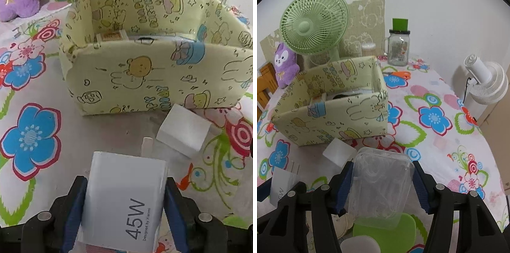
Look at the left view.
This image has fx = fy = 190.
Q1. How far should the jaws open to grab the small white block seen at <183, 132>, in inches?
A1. 1.8 inches

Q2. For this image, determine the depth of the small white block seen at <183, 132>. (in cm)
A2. 17.7 centimetres

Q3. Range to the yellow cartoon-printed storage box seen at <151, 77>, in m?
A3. 0.156 metres

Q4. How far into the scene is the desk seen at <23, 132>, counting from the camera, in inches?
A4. 8.0 inches

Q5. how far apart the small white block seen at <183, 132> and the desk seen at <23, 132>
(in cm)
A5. 18.2 centimetres

